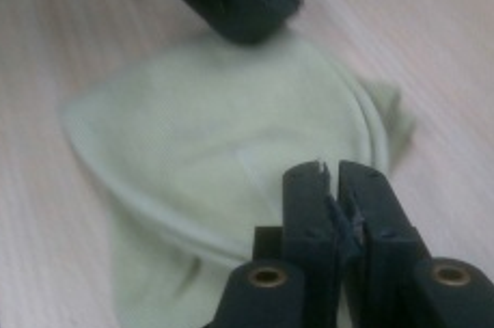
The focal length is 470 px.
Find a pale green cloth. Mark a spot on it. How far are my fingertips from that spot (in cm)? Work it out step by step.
Where the fingertips would meet: pixel (322, 204), depth ≈ 11.2 cm
Pale green cloth: pixel (190, 132), depth ≈ 13.8 cm
Ahead = object depth − fingertip depth = 13.8 − 11.2 = 2.6 cm
Right of the fingertips ≈ -3.7 cm
Down from the fingertips ≈ -1.9 cm
Distance = √(ahead² + right² + down²) = √(2.6² + (-3.7)² + (-1.9)²) = 4.9 cm
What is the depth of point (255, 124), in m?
0.13
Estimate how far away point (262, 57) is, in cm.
15.1
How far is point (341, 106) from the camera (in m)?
0.13
